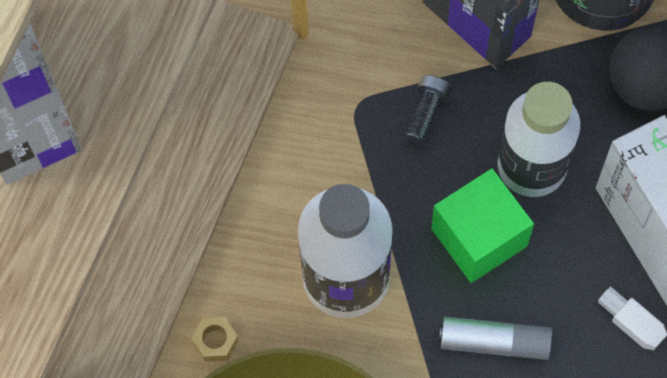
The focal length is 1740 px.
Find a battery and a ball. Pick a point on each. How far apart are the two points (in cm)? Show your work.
Battery: at (495, 338), depth ≈ 111.4 cm
Ball: at (642, 68), depth ≈ 114.3 cm
Difference in the image plane ≈ 20.1 cm
Depth difference = 114.3 − 111.4 = 2.9 cm
Total distance = √(difference in the image plane² + depth difference²) = √(20.1² + 2.9²) = 20.3 cm
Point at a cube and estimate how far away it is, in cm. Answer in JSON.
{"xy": [481, 225], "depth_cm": 111.4}
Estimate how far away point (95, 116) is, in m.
0.92
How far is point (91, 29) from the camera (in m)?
0.94
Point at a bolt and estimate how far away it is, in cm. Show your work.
Pixel: (428, 105)
Edge pixels: (412, 141), (439, 78)
Apparent size = √((439 − 412)² + (141 − 78)²) = 69 px
Real size ≈ 4.7 cm
Depth = focal length × real size ÷ apparent size = 1740 × 4.7 ÷ 69 = 118.5 cm
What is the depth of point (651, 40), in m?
1.15
